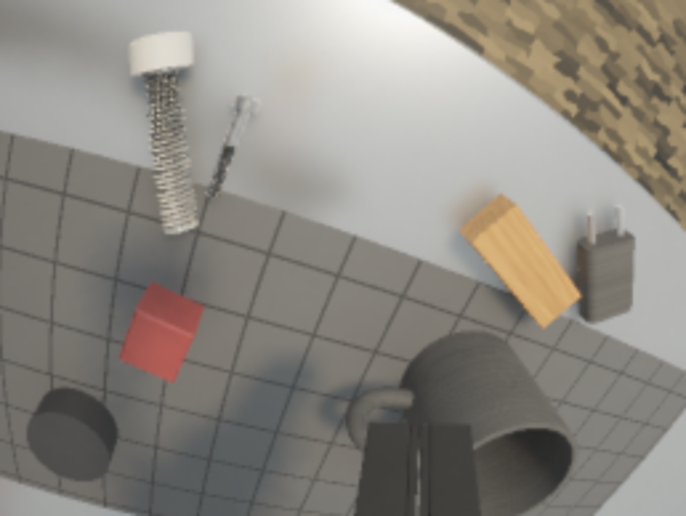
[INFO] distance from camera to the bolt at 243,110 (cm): 18
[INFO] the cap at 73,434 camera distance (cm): 21
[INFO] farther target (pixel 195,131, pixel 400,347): pixel 400,347
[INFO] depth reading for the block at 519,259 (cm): 20
